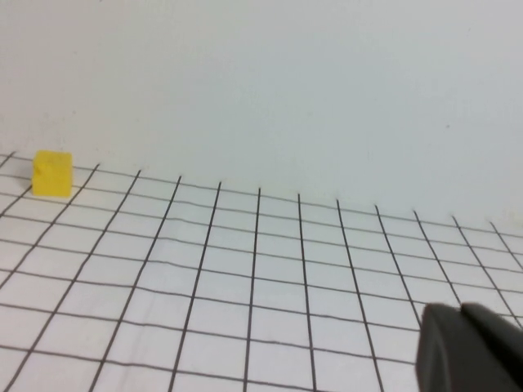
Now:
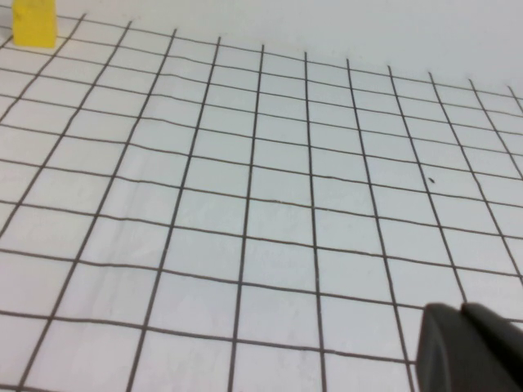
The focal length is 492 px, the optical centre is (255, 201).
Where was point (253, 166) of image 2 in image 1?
[253, 305]
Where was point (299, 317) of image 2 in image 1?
out of view
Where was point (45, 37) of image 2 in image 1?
[62, 187]
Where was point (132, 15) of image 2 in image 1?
[142, 164]
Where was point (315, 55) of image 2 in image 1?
[307, 197]
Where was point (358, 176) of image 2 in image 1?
[354, 313]
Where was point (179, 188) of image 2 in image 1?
[182, 330]
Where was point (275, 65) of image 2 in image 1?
[271, 204]
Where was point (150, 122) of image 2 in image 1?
[156, 263]
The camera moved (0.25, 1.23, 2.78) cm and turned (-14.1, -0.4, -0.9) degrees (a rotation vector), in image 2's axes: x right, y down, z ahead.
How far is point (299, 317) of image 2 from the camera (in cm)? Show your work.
Same point in image 1: out of view, so can't triangulate
Depth by eye ~ 29.8 cm
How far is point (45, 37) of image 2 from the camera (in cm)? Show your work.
Same point in image 1: (62, 187)
Lens distortion: small
With the camera's turn undone = (62, 187) rotated by (14.1, 0.4, 0.9) degrees = (60, 59)
Disparity in y = 59 - 37 = 22 px
Pixels from centre = 59 - 201 = -142 px
Depth = (focal length * move down - pixels from centre * move ahead) / disparity = (492 * 1.23 - (-142) * 2.78) / 22 = (605.16 - (-394.76)) / 22 = 999.92 / 22 = 45.5 cm
